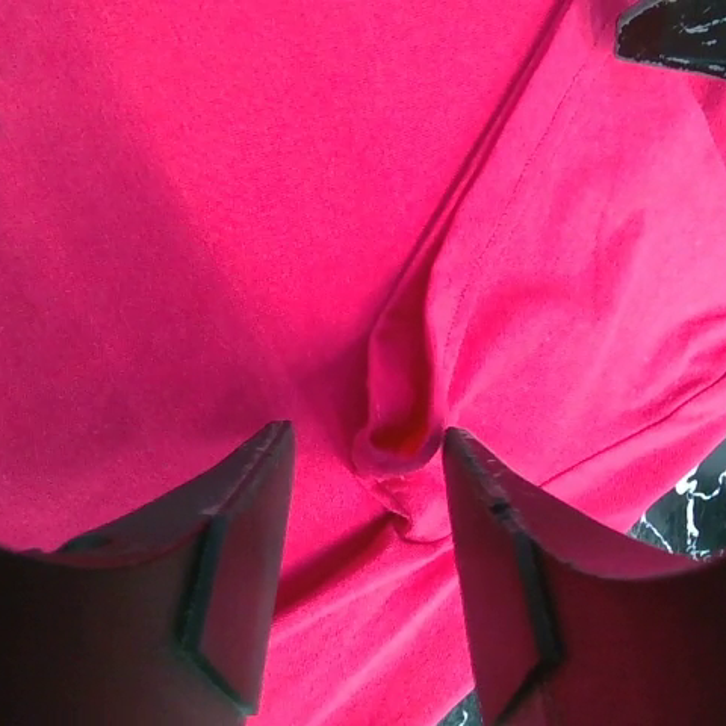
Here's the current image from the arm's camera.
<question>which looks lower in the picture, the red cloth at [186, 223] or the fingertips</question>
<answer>the fingertips</answer>
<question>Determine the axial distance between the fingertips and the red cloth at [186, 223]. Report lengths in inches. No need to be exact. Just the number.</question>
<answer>1</answer>
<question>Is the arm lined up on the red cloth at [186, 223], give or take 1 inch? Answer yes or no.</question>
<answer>no</answer>
